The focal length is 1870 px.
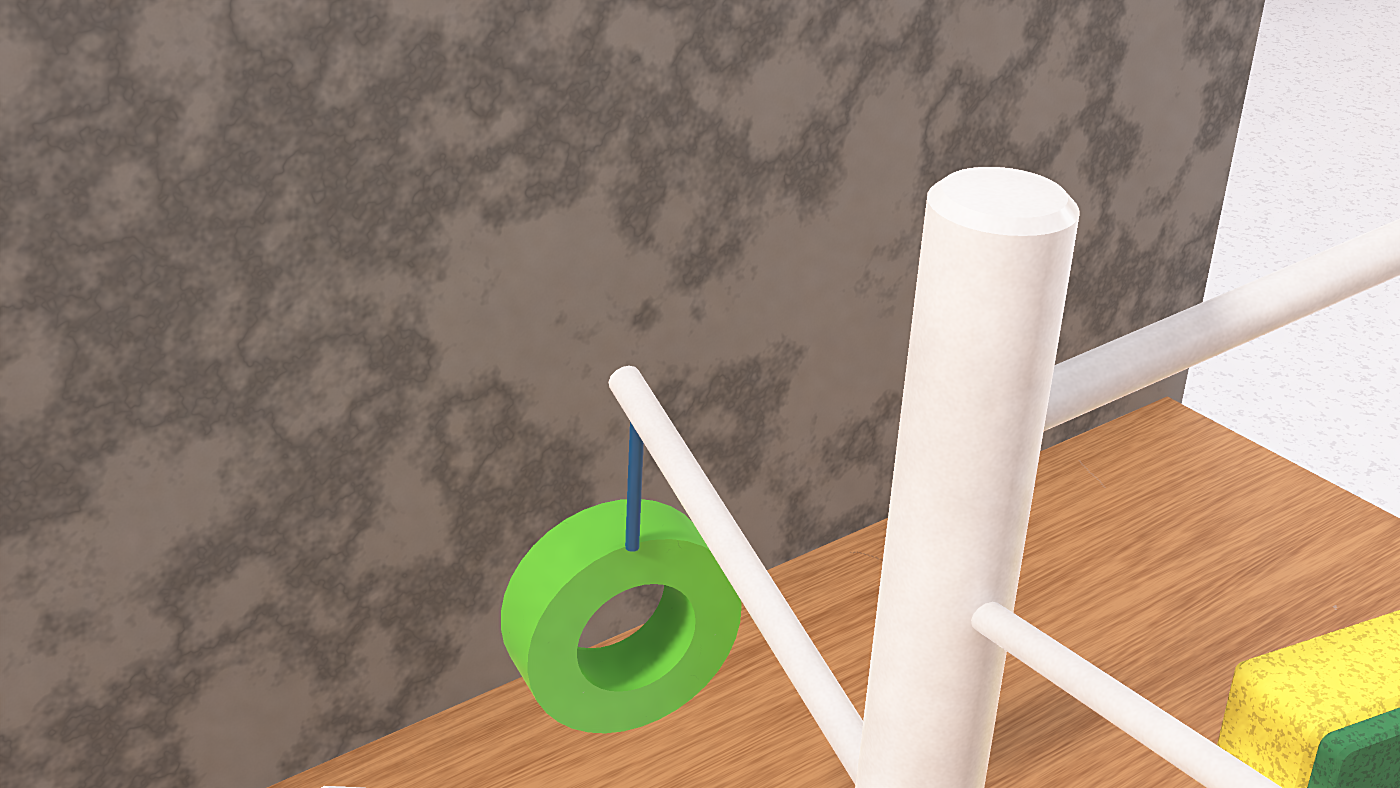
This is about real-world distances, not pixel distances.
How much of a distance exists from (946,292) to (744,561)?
12.2 centimetres

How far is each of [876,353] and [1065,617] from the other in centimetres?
11.6

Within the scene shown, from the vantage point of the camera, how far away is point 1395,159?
2895 mm

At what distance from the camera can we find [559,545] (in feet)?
1.49

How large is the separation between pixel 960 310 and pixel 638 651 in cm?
22.3

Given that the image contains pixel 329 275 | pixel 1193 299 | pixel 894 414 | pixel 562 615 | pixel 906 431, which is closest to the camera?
pixel 906 431

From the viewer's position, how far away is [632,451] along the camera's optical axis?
434 mm

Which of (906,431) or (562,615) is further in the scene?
(562,615)

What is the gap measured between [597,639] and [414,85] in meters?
0.22

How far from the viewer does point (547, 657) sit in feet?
1.49

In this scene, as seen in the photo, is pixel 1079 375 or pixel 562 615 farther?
pixel 562 615

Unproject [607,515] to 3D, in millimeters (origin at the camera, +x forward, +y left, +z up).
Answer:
(459, 23, -30)

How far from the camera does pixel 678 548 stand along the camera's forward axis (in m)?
0.46

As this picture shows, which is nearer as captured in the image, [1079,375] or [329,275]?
[1079,375]

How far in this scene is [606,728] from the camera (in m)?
0.47

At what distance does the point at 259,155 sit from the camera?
475mm

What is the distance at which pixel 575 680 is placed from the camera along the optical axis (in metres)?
0.46

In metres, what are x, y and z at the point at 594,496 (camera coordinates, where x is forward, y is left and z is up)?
(0.607, 0.034, -0.033)

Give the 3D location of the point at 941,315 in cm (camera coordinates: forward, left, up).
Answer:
(28.5, -3.7, 1.2)

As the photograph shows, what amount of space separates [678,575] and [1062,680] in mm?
182

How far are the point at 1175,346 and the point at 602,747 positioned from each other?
0.33 meters

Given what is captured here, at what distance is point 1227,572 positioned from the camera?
697 mm

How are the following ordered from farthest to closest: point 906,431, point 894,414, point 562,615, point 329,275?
1. point 894,414
2. point 329,275
3. point 562,615
4. point 906,431
